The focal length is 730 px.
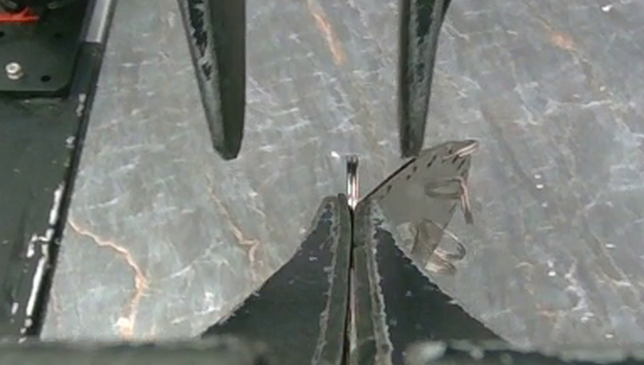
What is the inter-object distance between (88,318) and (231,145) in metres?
0.275

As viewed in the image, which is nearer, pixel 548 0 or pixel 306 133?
pixel 306 133

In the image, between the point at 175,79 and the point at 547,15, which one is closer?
the point at 175,79

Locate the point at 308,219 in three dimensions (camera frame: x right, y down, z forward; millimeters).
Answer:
(-7, 22, 444)

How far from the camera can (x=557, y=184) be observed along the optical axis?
0.460m

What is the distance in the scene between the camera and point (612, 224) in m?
0.444

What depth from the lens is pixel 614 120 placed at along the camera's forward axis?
48.9 cm

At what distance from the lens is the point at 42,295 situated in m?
0.417

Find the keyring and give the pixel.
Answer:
[422,180]

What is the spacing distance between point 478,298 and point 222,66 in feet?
0.971

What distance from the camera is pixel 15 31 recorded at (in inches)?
20.06

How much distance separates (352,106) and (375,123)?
0.069 feet

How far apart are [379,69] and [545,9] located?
0.148m

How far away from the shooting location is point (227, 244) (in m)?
0.434

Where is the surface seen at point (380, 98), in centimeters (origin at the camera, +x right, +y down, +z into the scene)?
(4.1, -5.8, 49.6)

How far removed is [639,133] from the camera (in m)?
0.483

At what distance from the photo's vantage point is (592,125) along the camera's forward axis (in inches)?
19.14

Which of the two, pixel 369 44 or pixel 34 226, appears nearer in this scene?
pixel 34 226
